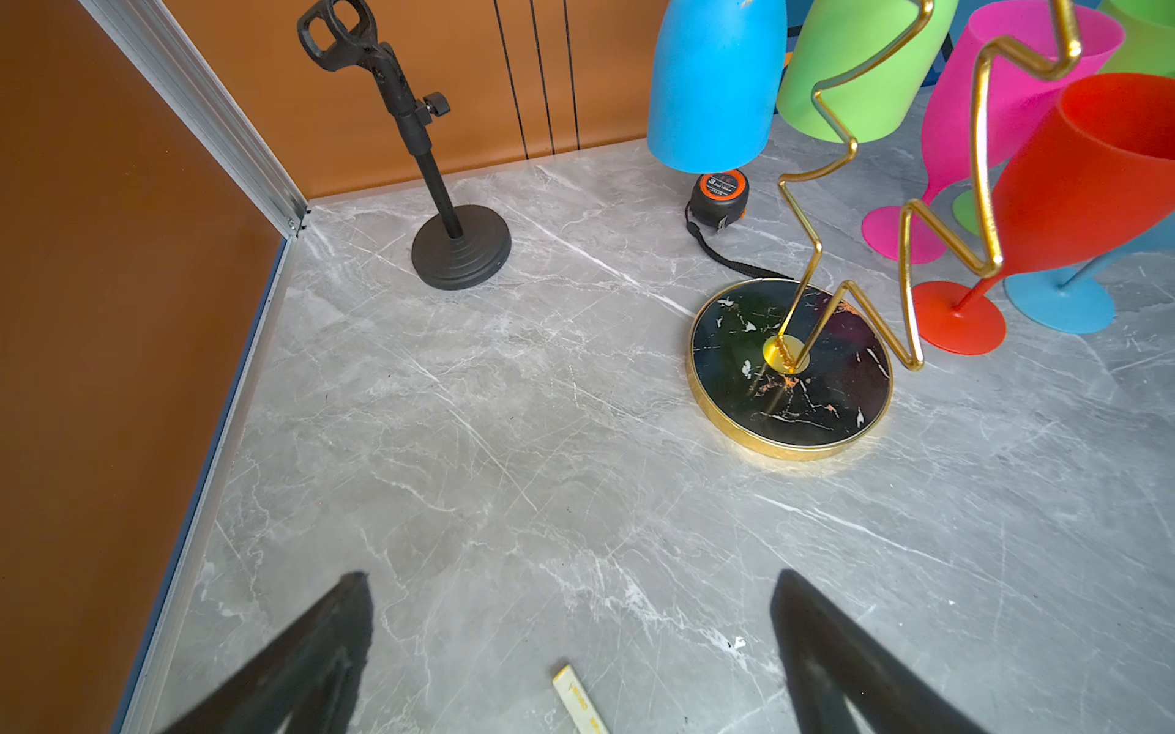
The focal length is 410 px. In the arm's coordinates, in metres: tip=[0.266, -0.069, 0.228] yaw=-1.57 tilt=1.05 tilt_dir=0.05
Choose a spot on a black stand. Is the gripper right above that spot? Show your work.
Black stand: pixel (462, 240)
Where the gripper would land: (604, 630)
Gap right in the image ≈ -0.138 m
Gap up in the image ≈ 0.335 m
Image right, in the arm's axes = (cos(yaw), sin(yaw)) = (cos(-1.57), sin(-1.57)) = (0.001, -1.000)
Image up, in the arm's axes = (-sin(yaw), cos(yaw)) = (1.000, 0.001)
Move = gap right × image right + gap up × image up = -0.138 × (0.001, -1.000) + 0.335 × (1.000, 0.001) = (0.335, 0.138) m
New position = tip + move = (0.266, -0.069) + (0.335, 0.138) = (0.601, 0.069) m
Distance to move = √(0.335² + 0.138²) = 0.362 m
Lined up (within 0.02 m)? 0.362 ≥ 0.02, so no
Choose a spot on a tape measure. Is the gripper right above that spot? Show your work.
Tape measure: pixel (719, 194)
Where the gripper would land: (604, 630)
Gap right in the image ≈ 0.132 m
Gap up in the image ≈ 0.352 m
Image right, in the arm's axes = (cos(yaw), sin(yaw)) = (cos(-1.57), sin(-1.57)) = (0.001, -1.000)
Image up, in the arm's axes = (-sin(yaw), cos(yaw)) = (1.000, 0.001)
Move = gap right × image right + gap up × image up = 0.132 × (0.001, -1.000) + 0.352 × (1.000, 0.001) = (0.352, -0.132) m
New position = tip + move = (0.266, -0.069) + (0.352, -0.132) = (0.618, -0.201) m
Distance to move = √(0.352² + (-0.132)²) = 0.376 m
Lined up (within 0.02 m)? 0.376 ≥ 0.02, so no
